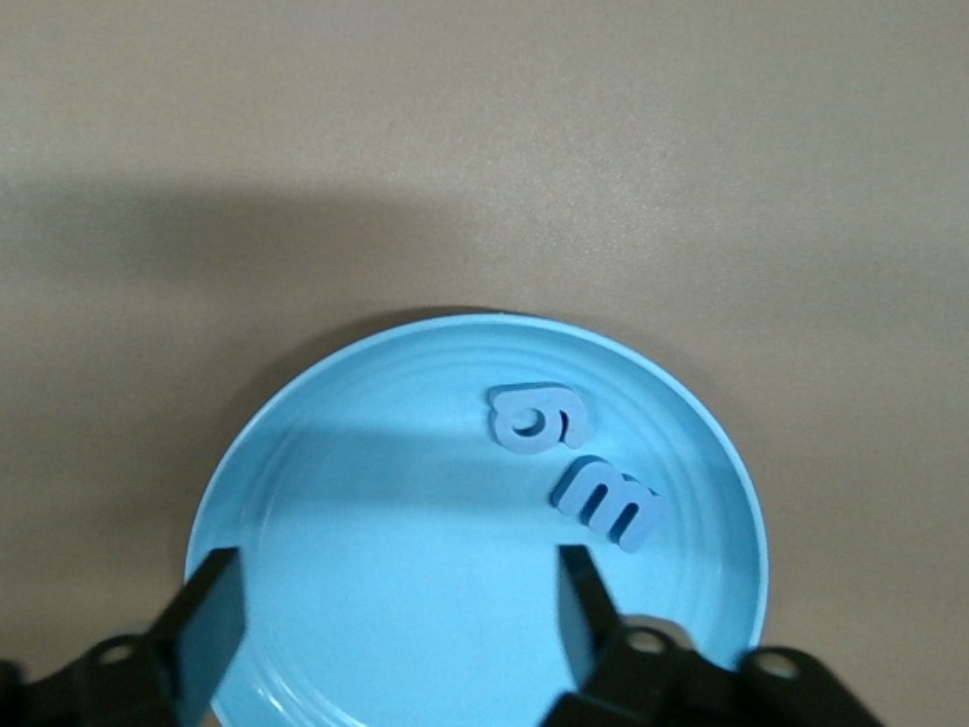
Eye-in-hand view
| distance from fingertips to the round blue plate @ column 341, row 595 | 85 millimeters |
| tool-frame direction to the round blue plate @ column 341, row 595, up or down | down |
